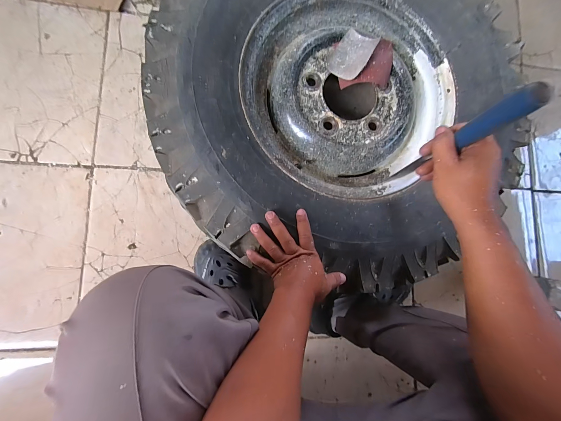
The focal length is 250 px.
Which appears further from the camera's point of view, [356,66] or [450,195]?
[356,66]

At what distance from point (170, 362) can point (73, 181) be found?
0.591 metres

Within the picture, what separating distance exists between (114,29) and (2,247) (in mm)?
567

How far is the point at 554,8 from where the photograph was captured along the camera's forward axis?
80.4 cm

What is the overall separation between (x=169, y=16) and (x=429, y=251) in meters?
0.629

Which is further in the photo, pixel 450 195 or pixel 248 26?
pixel 248 26

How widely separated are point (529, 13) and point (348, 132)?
859 mm

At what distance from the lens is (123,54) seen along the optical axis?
24.28 inches

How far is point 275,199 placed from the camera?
1.390 ft

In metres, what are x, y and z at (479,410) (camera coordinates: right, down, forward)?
(0.222, 0.223, 0.278)

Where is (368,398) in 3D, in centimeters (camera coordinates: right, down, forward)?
(22.0, 46.9, 62.2)

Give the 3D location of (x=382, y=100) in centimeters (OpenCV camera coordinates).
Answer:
(21.6, -23.4, 53.0)

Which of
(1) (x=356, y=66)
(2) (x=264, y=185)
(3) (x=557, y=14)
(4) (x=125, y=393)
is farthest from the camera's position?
(3) (x=557, y=14)

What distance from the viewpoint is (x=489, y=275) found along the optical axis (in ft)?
0.860

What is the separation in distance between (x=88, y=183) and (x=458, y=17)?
0.875 meters

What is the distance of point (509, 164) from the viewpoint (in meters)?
0.503

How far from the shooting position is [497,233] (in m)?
0.264

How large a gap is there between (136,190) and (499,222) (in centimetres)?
66.1

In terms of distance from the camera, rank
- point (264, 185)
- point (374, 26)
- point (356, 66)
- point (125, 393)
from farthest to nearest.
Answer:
point (374, 26) > point (356, 66) > point (264, 185) > point (125, 393)

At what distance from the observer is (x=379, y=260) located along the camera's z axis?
44.4 cm

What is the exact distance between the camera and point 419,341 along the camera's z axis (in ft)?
1.282

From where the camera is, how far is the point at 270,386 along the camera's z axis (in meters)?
0.208

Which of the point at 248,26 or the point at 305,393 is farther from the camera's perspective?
the point at 305,393
